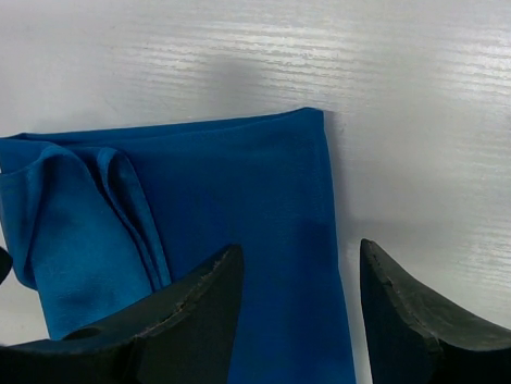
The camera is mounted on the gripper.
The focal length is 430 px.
- In the approach direction, what's the distance between the fingertips and the blue napkin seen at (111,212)?
- about 4.5 centimetres
- what's the side-to-side gap from the fingers to the blue napkin
- 9.2 centimetres to the left
